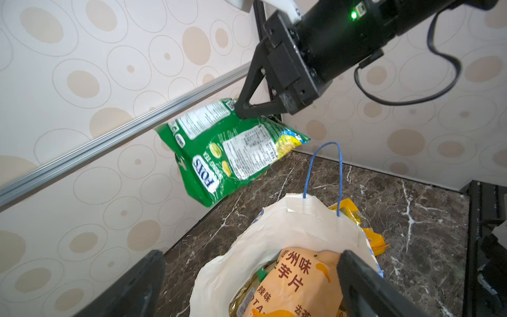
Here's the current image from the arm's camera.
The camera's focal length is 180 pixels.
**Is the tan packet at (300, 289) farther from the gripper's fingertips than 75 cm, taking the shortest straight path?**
Nope.

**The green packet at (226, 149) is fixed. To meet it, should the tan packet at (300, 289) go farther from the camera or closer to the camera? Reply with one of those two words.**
closer

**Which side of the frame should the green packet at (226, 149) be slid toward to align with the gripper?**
right

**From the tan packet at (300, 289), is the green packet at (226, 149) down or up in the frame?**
up

